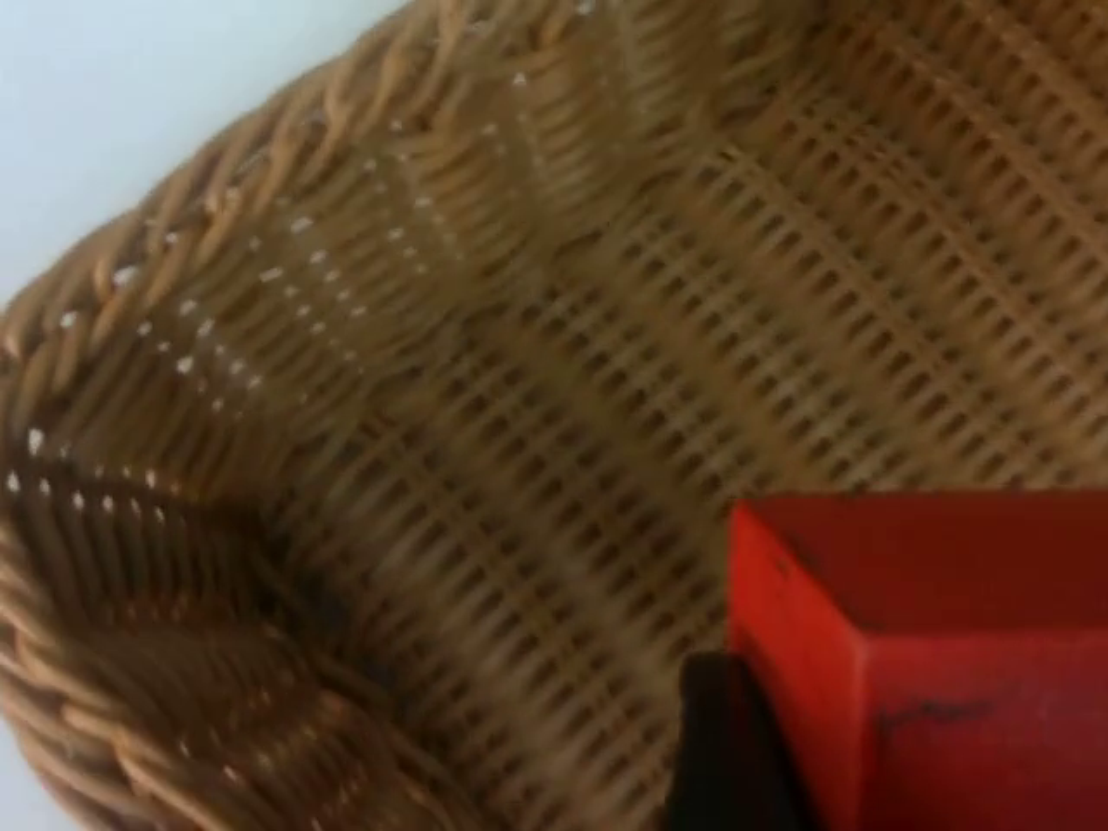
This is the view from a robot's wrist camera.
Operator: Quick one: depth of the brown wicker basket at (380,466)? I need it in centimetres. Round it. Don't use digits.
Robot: Twenty centimetres.
